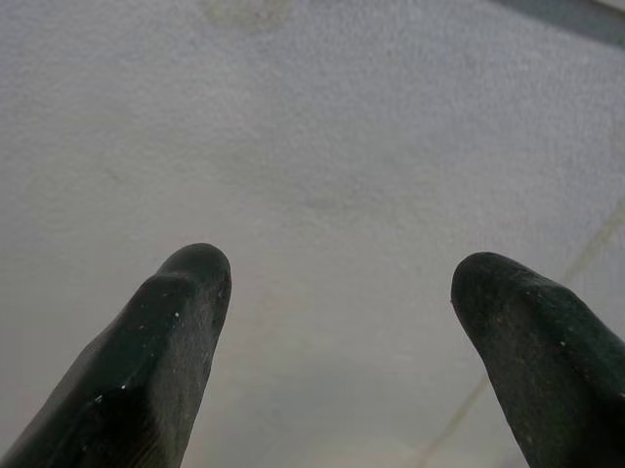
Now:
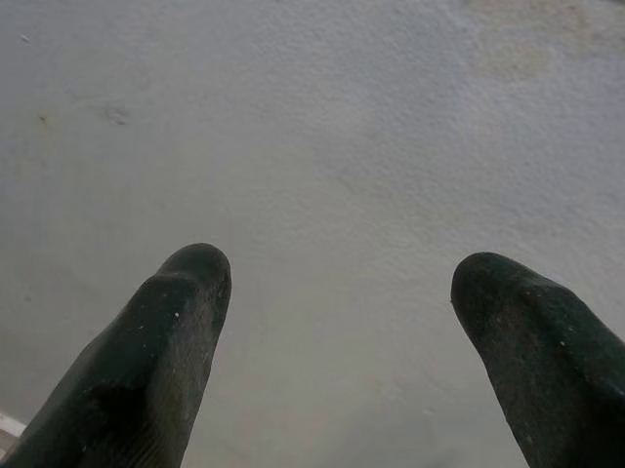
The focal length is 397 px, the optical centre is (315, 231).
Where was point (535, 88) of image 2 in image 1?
[286, 41]
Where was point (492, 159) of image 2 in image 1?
[261, 127]
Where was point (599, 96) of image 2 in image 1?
[354, 48]
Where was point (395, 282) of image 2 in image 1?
hidden
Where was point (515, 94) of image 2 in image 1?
[265, 48]
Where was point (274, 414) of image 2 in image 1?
hidden
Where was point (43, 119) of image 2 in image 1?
out of view
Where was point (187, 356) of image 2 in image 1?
on the gripper
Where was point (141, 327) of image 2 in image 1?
on the gripper
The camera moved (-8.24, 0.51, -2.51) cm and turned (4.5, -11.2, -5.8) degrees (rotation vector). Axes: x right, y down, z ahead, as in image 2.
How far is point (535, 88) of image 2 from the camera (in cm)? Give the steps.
Match in image 1: (286, 41)
Lens distortion: small
Corrected for the turn = (286, 41) rotated by (-4.5, 11.2, 5.8) degrees = (381, 78)
Shift in x = 381 - 535 = -154 px
Pixels from centre = 381 - 315 = 66 px
Depth = (focal length × move right - pixels from centre × move ahead) / shift = (397 × (-8.24) - 66 × (-2.51)) / (-154) = (-3271.28 - (-165.66)) / (-154) = -3105.62 / (-154) = 20.2 cm
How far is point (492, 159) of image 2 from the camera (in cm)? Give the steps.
Match in image 1: (261, 127)
Lens distortion: small
Corrected for the turn = (261, 127) rotated by (-4.5, 11.2, 5.8) degrees = (348, 159)
Shift in x = 348 - 492 = -144 px
Pixels from centre = 348 - 315 = 33 px
Depth = (focal length × move right - pixels from centre × move ahead) / shift = (397 × (-8.24) - 33 × (-2.51)) / (-144) = (-3271.28 - (-82.83)) / (-144) = -3188.45 / (-144) = 22.1 cm
